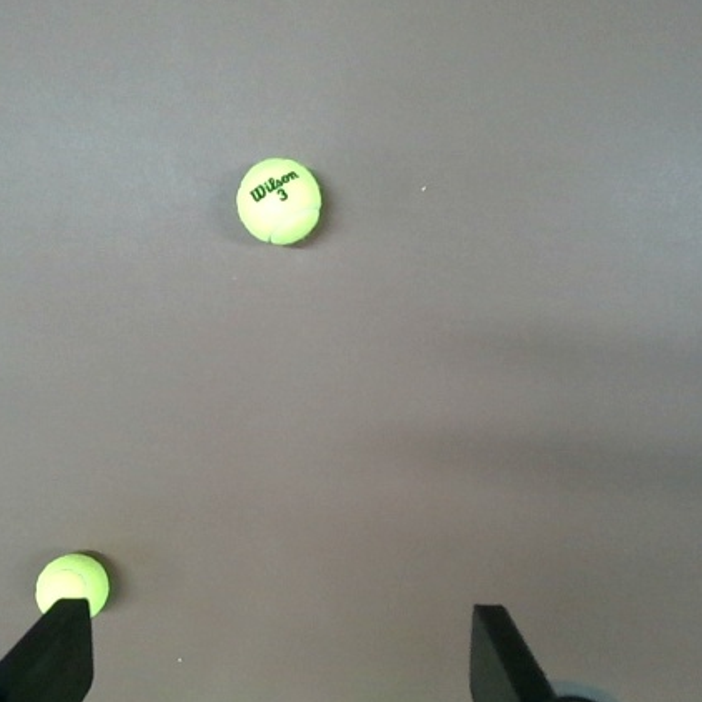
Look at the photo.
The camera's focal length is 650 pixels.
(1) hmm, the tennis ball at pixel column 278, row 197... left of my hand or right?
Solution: left
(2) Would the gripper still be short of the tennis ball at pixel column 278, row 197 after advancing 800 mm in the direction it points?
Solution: No.
